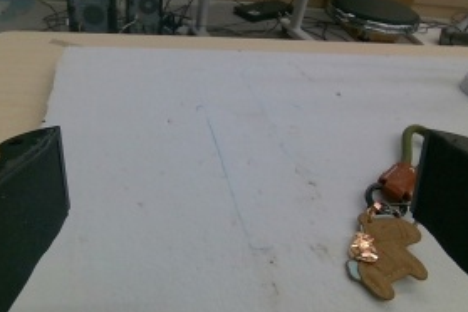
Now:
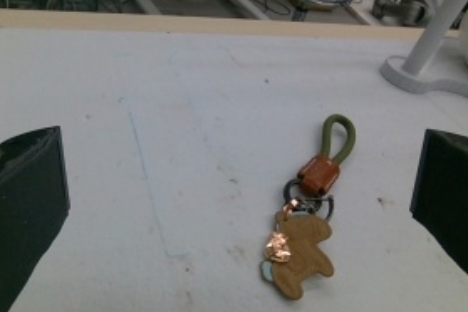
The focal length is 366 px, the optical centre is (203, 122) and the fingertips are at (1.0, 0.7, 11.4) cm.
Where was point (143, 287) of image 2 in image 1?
[229, 274]
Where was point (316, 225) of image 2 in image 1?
[403, 228]
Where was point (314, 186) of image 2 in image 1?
[398, 191]
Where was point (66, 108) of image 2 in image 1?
[149, 113]
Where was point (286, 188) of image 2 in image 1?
[367, 192]
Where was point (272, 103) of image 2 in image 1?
[346, 114]
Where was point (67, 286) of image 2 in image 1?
[158, 267]
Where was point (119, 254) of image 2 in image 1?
[205, 242]
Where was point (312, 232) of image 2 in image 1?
[400, 235]
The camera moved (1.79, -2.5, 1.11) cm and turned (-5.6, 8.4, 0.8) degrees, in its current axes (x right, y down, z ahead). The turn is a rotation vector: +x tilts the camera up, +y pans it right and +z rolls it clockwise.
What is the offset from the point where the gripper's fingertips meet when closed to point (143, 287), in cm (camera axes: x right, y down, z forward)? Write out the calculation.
In image 1: (229, 274)
Lens distortion: small
Corrected for the turn = (229, 274) rotated by (5.6, -8.4, -0.8) degrees = (177, 234)
Shift in y = 234 - 287 = -53 px
Pixels from centre = 234 - 122 = 112 px
Depth = (focal length · move down - pixels from centre · move ahead) / shift = (366 · (-2.5) - 112 · 1.11) / (-53) = (-915 - 124.32) / (-53) = -1039.32 / (-53) = 19.6 cm
Right of the camera = (x - centre x) · depth / focal length = (143 - 203) · 19.6 / 366 = -3.2 cm
Down from the camera = (y - centre y) · depth / focal length = (287 - 122) · 19.6 / 366 = 8.8 cm
Offset = (right, down, depth) - fingertips = (-3.2, 8.8, 19.6) - (1.0, 0.7, 11.4) = (-4.2, 8.1, 8.2) cm
Between the fingers? no
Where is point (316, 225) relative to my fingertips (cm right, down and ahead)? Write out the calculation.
In image 1: (403, 228)
Lens distortion: small
Corrected for the turn = (403, 228) rotated by (5.6, -8.4, -0.8) degrees = (336, 182)
Shift in y = 182 - 225 = -43 px
Pixels from centre = 182 - 122 = 60 px
Depth = (focal length · move down - pixels from centre · move ahead) / shift = (366 · (-2.5) - 60 · 1.11) / (-43) = (-915 - 66.6) / (-43) = -981.6 / (-43) = 22.8 cm
Right of the camera = (x - centre x) · depth / focal length = (316 - 203) · 22.8 / 366 = 7.0 cm
Down from the camera = (y - centre y) · depth / focal length = (225 - 122) · 22.8 / 366 = 6.4 cm
Offset = (right, down, depth) - fingertips = (7.0, 6.4, 22.8) - (1.0, 0.7, 11.4) = (6.0, 5.7, 11.4) cm
Between the fingers? no
